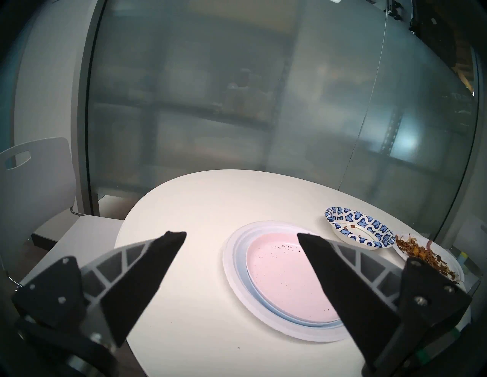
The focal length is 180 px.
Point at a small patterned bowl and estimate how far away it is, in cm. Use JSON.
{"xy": [369, 232], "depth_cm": 47.6}
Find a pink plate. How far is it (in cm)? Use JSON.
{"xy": [279, 268], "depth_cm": 29.8}
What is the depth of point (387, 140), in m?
0.95
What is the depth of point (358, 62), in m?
0.78
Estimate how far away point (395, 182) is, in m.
1.07
